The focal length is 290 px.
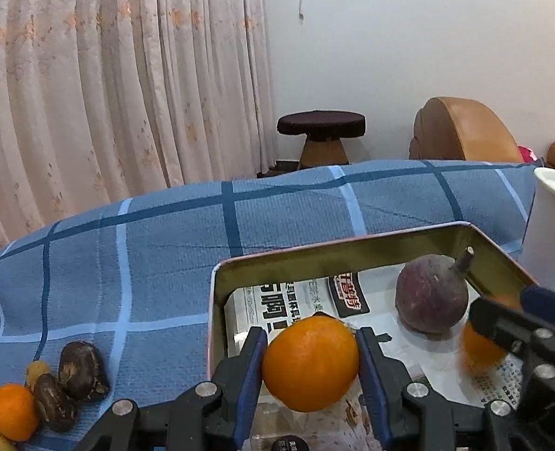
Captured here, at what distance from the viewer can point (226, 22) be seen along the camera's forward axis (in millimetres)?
1592

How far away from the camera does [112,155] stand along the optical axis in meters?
1.067

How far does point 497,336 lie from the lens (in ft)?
0.276

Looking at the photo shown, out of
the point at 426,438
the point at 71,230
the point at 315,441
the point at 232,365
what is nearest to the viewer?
the point at 426,438

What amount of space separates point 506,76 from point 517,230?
2.393m

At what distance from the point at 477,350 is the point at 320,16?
8.246ft

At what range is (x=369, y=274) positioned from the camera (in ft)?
0.680

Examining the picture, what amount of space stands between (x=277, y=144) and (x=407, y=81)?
126.5 centimetres

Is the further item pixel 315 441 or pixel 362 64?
pixel 362 64

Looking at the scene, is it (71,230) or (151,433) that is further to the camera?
(71,230)

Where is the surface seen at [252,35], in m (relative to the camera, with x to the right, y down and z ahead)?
(-0.232, -1.466, 1.849)

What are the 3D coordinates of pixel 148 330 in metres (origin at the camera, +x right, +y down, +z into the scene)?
(-0.101, 0.077, 0.195)

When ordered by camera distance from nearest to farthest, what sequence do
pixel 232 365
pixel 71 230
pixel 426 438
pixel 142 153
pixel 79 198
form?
pixel 426 438 < pixel 232 365 < pixel 71 230 < pixel 79 198 < pixel 142 153

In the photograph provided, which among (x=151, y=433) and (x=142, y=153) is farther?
(x=142, y=153)

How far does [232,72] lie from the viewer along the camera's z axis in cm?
178.6

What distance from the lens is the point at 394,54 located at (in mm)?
1854

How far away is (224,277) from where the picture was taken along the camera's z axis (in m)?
0.185

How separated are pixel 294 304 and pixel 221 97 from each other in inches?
73.62

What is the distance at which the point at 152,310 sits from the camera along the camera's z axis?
211 millimetres

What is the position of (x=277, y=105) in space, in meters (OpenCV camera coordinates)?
(-0.022, -1.072, 2.393)

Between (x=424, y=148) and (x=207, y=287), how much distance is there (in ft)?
5.526

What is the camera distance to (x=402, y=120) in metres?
2.126

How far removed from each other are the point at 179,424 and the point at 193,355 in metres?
0.126
